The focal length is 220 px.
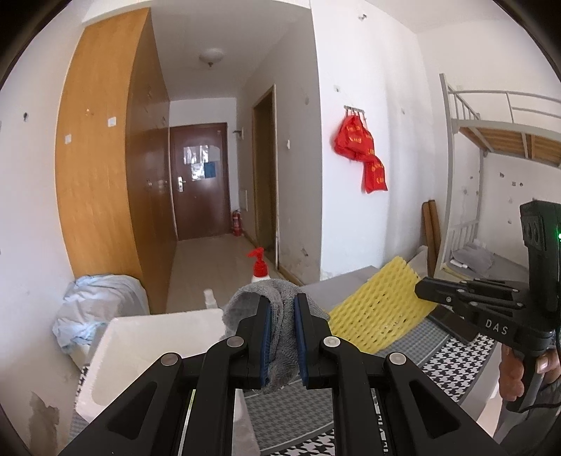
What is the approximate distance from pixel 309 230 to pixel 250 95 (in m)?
2.29

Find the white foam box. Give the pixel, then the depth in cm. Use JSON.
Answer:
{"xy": [140, 350], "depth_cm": 24.1}

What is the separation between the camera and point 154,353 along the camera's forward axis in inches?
9.93

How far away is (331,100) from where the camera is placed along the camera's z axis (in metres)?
1.26

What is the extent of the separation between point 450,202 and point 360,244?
82.1 cm

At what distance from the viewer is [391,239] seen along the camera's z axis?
188.1cm

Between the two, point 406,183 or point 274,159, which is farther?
point 274,159

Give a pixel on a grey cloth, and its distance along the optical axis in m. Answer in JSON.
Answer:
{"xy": [276, 315], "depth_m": 0.107}

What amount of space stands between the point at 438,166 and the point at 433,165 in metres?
0.10

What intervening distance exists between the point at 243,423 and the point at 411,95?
2573mm

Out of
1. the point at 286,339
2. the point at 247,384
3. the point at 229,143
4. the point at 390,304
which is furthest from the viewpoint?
the point at 229,143

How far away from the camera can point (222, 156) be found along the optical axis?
11.450 ft

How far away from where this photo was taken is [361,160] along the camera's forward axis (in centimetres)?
140.0

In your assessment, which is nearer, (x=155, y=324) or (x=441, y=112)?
(x=155, y=324)

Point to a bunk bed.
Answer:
(491, 140)

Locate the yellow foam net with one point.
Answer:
[379,309]

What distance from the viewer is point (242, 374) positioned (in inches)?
2.39

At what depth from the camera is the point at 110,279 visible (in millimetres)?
1054

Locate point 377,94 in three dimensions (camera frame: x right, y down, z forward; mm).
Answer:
(807, -1266, 1377)

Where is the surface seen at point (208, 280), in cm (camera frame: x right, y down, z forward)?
(-80.3, 39.6, 224.7)

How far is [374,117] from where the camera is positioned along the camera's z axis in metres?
1.43
